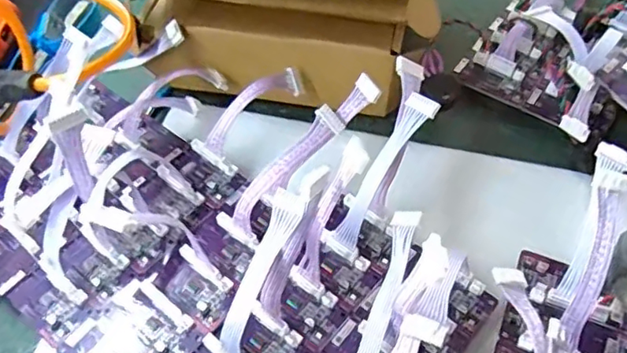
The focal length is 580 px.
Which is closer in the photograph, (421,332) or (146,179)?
(421,332)

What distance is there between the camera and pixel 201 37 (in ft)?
1.504

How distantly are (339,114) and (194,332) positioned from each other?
16.9cm

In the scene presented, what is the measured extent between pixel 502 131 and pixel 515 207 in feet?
0.263

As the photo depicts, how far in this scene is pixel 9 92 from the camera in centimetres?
38.6

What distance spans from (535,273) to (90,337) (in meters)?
0.278

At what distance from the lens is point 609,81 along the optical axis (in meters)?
0.438

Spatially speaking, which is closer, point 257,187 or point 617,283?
point 617,283

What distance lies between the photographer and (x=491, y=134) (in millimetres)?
462

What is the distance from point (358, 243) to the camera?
37.3 cm

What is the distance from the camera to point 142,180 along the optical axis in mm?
419

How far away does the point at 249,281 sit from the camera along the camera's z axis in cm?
31.4

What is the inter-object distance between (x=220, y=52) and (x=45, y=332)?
24.3 cm

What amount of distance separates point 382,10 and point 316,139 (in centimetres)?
10.7

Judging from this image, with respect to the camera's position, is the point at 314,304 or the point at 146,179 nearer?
the point at 314,304

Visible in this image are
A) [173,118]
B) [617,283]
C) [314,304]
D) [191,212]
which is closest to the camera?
[617,283]

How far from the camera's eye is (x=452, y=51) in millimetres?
529

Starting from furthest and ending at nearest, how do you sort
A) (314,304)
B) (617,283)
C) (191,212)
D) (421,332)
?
(191,212) > (314,304) > (617,283) > (421,332)

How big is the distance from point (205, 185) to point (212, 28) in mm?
131

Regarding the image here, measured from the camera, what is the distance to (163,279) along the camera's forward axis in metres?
0.378

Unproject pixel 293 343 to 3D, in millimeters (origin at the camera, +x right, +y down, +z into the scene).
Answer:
(-12, 99, 341)

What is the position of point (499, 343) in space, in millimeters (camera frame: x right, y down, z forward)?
(109, 98, 341)

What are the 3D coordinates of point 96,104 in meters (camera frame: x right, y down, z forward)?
(-0.178, -0.059, 0.473)
